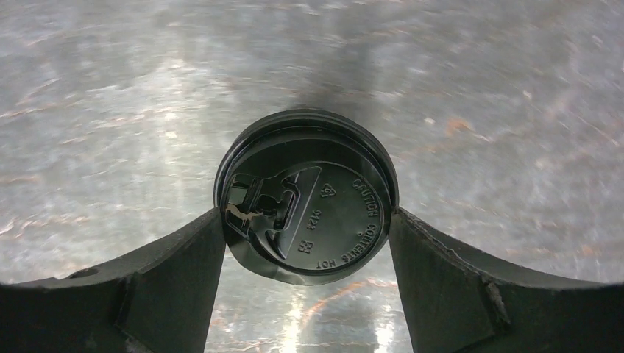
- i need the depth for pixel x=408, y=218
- 124 millimeters
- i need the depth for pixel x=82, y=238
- 263 millimeters
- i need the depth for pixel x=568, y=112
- 237 millimeters
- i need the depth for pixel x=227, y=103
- 226 millimeters
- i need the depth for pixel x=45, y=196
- 248 millimeters
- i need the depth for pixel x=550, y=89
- 230 millimeters
